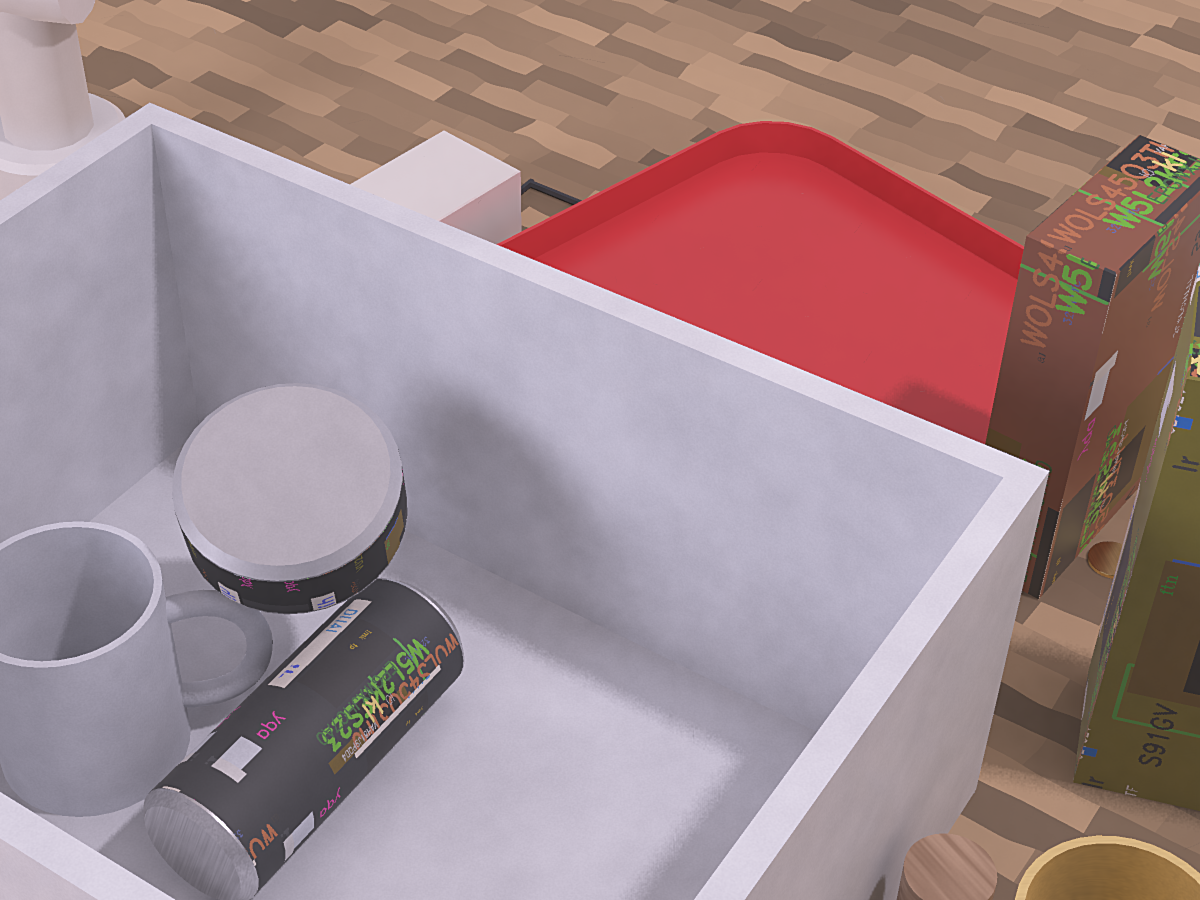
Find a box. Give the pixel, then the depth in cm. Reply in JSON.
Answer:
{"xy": [1097, 342], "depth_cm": 75.8}

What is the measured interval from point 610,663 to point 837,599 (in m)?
0.119

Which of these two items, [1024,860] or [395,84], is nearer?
[1024,860]

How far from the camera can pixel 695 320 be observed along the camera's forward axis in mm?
987

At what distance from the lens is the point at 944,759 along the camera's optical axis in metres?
0.699

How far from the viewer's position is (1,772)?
772 millimetres

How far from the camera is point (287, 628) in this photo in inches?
32.69

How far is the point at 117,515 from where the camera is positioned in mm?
878

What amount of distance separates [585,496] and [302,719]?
0.475 feet

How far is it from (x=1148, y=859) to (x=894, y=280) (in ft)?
1.433

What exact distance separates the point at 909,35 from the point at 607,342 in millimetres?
545

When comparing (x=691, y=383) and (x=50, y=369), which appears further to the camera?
(x=50, y=369)

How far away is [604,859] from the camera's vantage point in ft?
2.449

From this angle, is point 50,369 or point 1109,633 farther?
point 50,369

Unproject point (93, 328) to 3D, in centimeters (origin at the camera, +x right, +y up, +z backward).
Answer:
(-21.1, 5.1, -82.7)

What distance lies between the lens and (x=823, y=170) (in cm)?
108.6

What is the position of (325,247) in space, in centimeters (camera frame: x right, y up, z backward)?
(-10.9, 8.1, -79.2)

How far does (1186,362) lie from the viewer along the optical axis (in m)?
0.653
